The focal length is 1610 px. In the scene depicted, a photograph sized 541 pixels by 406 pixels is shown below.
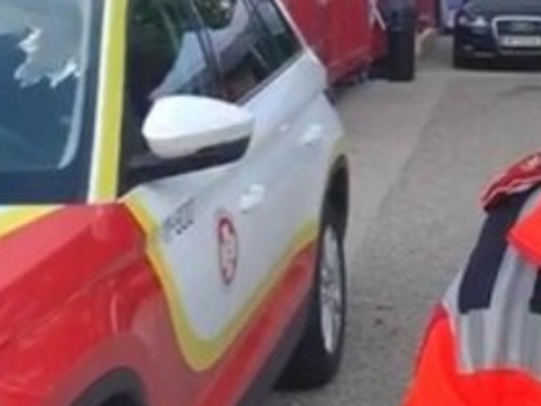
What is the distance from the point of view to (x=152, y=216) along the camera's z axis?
12.2 feet

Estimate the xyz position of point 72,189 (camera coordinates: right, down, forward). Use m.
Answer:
(-0.43, -0.03, 3.56)

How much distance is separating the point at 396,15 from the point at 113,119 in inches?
660

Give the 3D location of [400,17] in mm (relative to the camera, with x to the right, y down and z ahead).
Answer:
(1636, -2336, 20223)

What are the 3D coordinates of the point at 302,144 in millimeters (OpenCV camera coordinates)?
(110, -202, 5600)

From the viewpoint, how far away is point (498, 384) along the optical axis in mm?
1855

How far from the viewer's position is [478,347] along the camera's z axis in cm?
187

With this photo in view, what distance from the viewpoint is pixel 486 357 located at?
1.86 m

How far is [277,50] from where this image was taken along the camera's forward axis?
581 centimetres

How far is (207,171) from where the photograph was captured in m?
4.23

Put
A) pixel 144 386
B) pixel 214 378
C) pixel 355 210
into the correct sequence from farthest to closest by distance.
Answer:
pixel 355 210, pixel 214 378, pixel 144 386

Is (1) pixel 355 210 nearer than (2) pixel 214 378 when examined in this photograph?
No

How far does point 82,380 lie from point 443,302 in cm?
131

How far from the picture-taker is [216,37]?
4.98 m

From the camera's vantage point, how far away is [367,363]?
6415 mm

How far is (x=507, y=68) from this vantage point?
21.3 metres

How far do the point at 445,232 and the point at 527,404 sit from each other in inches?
293

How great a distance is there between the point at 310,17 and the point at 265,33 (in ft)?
27.5

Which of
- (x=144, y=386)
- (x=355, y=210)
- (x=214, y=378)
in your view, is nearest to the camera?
(x=144, y=386)

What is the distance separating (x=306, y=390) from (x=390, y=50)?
14.0 meters

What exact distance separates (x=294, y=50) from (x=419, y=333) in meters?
1.53
